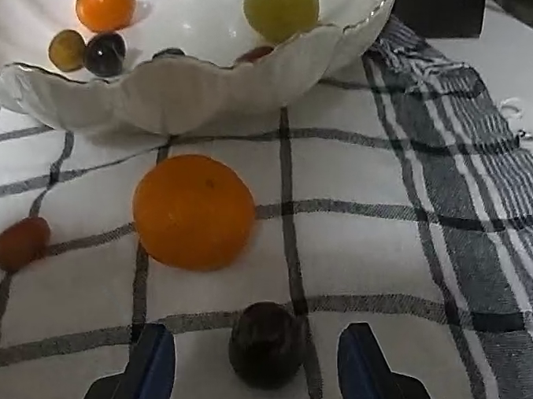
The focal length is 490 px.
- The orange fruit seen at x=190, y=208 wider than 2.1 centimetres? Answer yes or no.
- yes
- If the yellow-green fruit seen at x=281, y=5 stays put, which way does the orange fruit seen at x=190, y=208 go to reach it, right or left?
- right
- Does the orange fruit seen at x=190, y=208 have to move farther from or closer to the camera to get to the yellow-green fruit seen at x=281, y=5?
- farther
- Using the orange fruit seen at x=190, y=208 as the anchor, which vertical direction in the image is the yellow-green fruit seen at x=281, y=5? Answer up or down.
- up
